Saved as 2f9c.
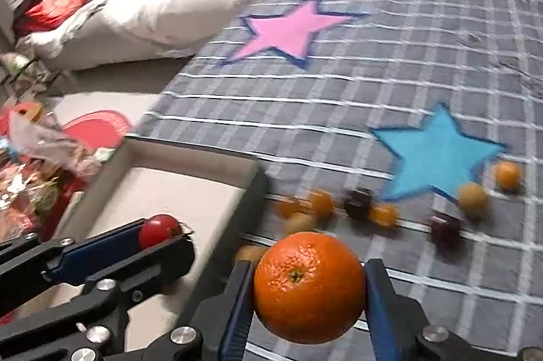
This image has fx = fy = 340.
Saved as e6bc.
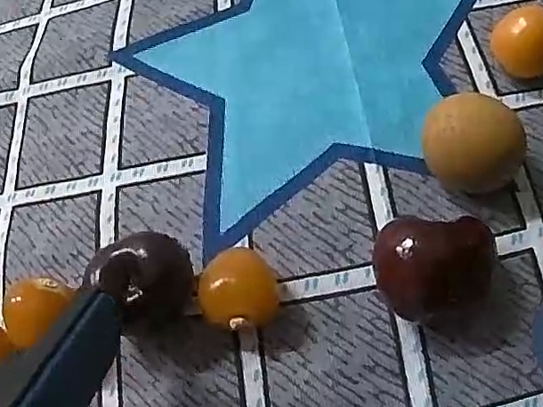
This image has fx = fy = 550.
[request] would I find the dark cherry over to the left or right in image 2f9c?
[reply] Right.
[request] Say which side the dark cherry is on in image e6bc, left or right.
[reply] Right.
